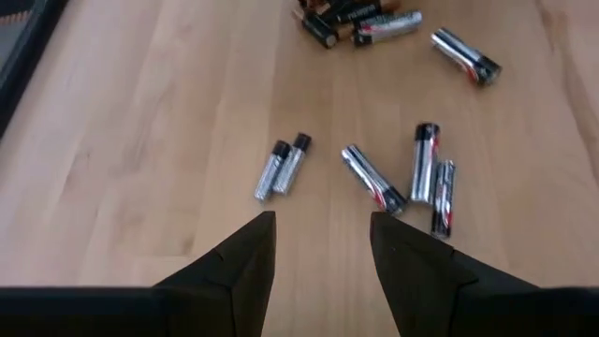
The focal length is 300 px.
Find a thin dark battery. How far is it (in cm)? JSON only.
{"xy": [483, 70], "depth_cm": 18.4}
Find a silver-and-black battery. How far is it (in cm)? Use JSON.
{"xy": [389, 200], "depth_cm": 17.0}
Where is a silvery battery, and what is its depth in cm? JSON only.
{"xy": [279, 153], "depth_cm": 20.4}
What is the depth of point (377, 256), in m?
0.099
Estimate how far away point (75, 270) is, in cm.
22.5
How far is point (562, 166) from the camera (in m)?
0.162
